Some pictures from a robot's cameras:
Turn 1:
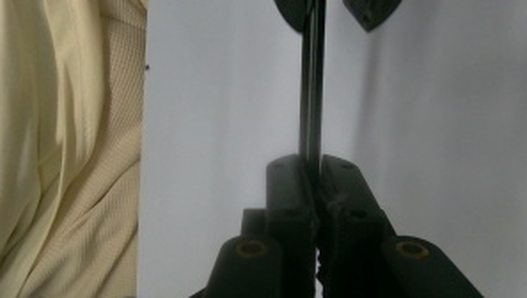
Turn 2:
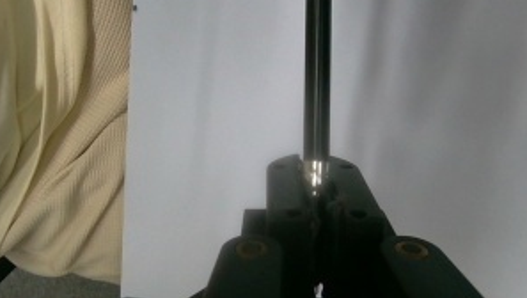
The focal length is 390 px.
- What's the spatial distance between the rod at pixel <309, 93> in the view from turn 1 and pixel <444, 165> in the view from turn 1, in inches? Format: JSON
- {"answer_in": 4.8}
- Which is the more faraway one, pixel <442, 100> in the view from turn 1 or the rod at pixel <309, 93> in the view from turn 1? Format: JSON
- {"answer": "pixel <442, 100> in the view from turn 1"}
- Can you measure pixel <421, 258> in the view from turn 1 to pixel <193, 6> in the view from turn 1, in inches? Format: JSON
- {"answer_in": 6.4}
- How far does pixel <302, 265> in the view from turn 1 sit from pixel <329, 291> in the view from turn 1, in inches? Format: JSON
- {"answer_in": 0.3}
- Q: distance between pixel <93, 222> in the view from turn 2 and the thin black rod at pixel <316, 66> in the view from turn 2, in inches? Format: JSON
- {"answer_in": 8.7}
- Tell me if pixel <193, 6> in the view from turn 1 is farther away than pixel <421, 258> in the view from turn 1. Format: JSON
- {"answer": true}
